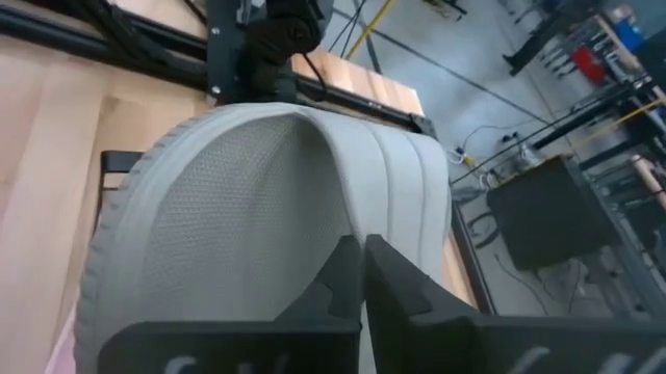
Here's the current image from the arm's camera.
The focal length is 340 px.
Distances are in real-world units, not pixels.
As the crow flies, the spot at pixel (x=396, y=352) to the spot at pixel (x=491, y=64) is 4.75 m.
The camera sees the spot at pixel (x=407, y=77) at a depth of 2.73 m.
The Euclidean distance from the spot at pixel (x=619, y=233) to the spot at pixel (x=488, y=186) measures 0.84 m.
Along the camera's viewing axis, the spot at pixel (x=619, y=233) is 1.98 m out.
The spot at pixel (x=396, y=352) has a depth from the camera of 0.07 m.
